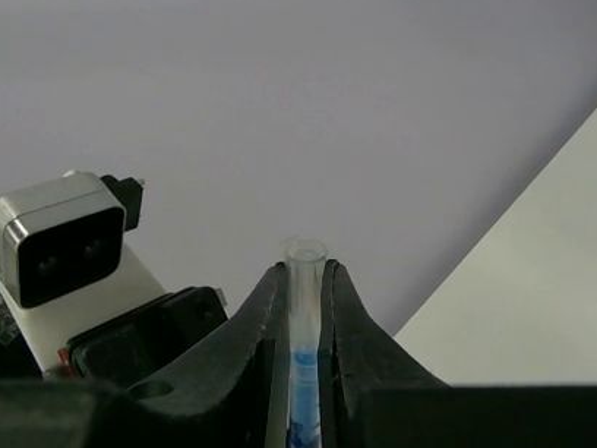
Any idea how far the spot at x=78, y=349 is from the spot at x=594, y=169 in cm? approximately 54.0 cm
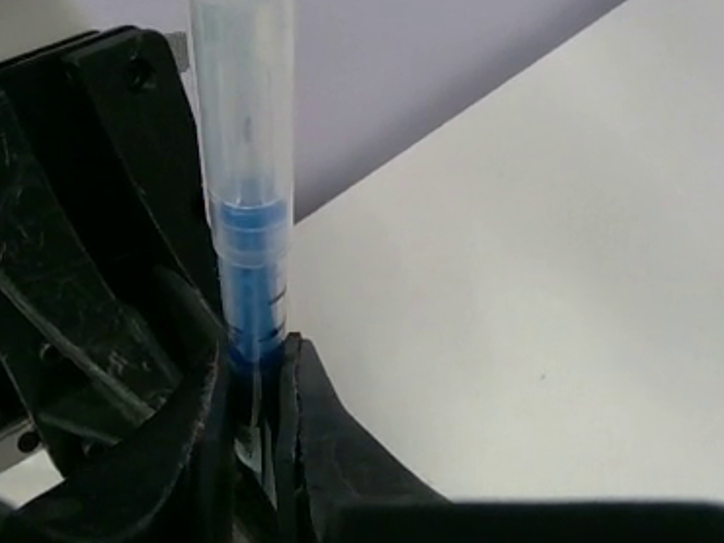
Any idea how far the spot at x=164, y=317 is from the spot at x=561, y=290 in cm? approximately 36.8 cm
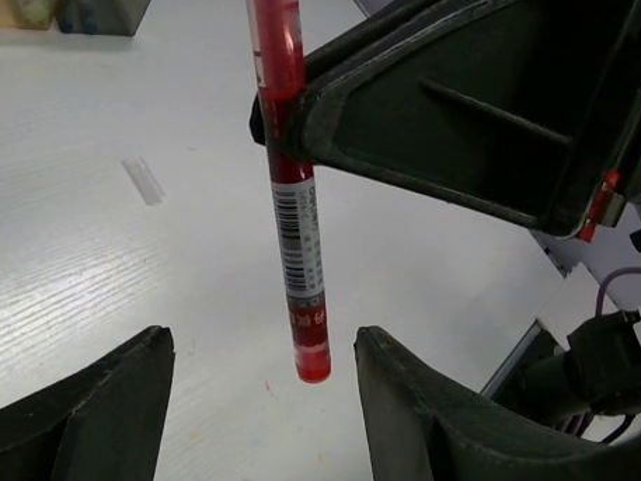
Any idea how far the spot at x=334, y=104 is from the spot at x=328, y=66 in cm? approximately 1.4 cm
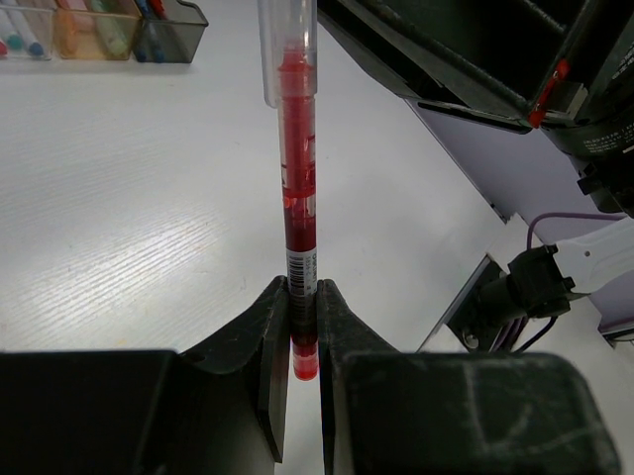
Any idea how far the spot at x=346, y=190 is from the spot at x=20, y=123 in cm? approximately 37.5 cm
